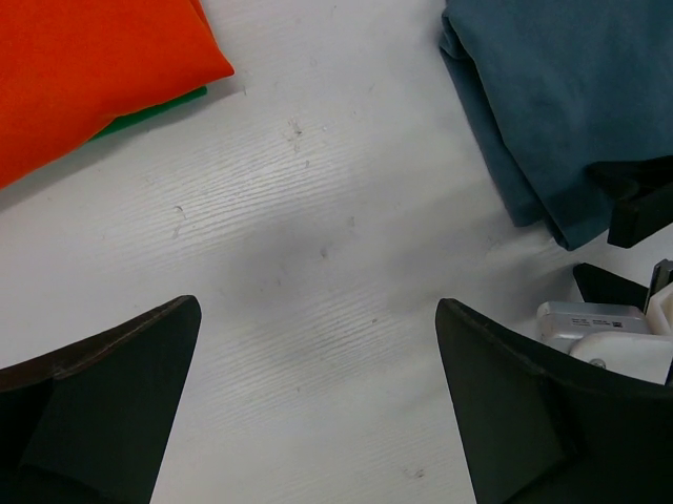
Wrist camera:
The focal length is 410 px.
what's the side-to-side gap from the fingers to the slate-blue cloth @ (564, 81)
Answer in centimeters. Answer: Right by 16.1cm
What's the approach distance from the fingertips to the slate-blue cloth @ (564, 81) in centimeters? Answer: Around 18.5cm
